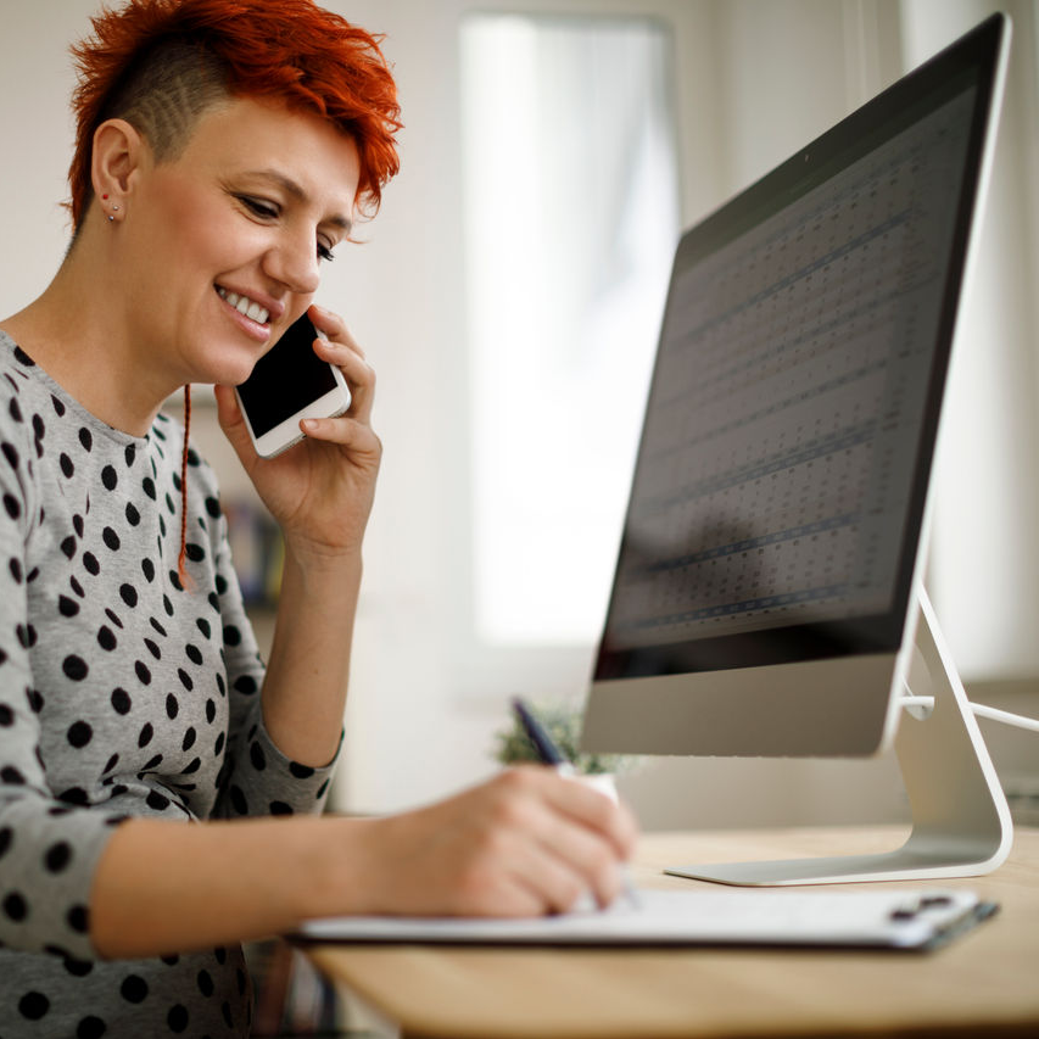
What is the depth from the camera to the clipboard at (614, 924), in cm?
59.6
